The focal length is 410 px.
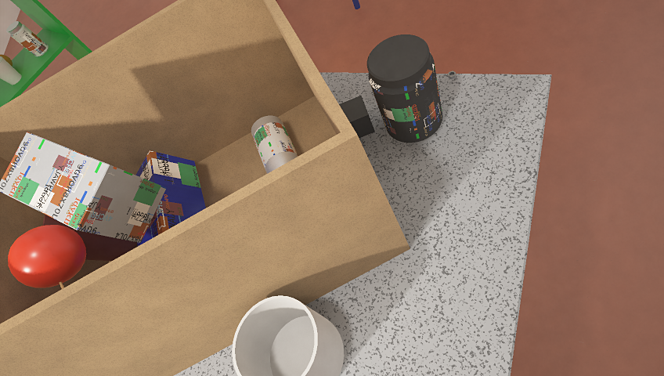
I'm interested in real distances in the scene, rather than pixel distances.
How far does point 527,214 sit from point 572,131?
3.512 feet

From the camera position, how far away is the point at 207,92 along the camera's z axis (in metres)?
0.550

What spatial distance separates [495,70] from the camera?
153.4 centimetres

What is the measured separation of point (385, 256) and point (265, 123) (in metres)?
0.250

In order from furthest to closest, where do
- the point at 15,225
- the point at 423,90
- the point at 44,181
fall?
the point at 15,225, the point at 423,90, the point at 44,181

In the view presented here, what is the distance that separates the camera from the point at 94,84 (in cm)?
48.5

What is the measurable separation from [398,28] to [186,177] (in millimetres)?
1523

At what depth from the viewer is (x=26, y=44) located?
1.620 meters

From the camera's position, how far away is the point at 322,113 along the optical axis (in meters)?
0.601

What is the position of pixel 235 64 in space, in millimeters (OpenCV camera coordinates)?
(-127, -162, 535)

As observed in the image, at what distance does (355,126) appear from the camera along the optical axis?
1.770ft

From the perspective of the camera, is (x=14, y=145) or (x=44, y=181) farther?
(x=14, y=145)

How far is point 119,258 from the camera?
296 millimetres

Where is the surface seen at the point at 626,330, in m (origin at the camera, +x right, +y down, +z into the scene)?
(0.735, 0.355, 1.018)

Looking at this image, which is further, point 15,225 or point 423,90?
point 15,225

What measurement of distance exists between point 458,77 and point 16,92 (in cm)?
176.2

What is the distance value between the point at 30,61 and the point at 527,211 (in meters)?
2.001

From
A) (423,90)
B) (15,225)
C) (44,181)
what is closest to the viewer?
(44,181)

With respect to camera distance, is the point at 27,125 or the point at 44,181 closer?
the point at 44,181

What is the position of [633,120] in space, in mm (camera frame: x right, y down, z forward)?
(941, -211, 1269)

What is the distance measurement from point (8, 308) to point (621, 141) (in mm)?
1501

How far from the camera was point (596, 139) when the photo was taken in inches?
50.30

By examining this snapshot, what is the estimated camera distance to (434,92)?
0.469 metres
